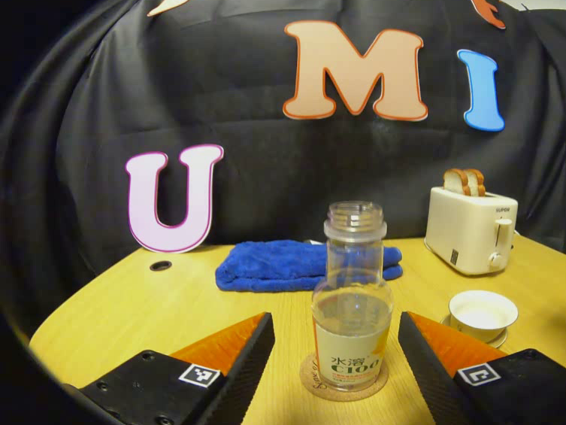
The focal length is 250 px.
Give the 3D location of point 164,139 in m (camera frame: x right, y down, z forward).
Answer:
(-0.305, -0.201, 0.528)

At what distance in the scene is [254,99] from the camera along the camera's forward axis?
489mm

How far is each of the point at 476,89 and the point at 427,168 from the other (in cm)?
31.6

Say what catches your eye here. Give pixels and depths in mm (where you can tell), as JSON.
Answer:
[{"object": "water bottle", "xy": [352, 309]}, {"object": "teacup", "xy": [482, 314], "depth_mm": 178}, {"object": "coaster", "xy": [346, 395], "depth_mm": 142}, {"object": "desk", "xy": [562, 302]}]

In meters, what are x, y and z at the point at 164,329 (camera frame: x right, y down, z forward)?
(-0.173, 0.173, 0.264)

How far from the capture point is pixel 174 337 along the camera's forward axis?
24.8cm

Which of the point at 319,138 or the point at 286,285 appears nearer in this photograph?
the point at 286,285

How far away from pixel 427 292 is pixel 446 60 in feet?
2.16

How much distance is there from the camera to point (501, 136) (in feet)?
1.41

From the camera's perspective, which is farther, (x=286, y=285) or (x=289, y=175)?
(x=289, y=175)

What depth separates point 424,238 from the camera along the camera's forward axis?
56.2cm

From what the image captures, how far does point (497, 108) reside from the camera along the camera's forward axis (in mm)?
406

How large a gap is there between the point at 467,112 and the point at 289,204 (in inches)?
21.46

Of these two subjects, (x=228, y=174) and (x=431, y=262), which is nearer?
(x=431, y=262)

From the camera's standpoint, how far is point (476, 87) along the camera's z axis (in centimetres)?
40.7

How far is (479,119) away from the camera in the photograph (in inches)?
16.89

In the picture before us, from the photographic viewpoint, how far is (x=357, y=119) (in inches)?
18.94
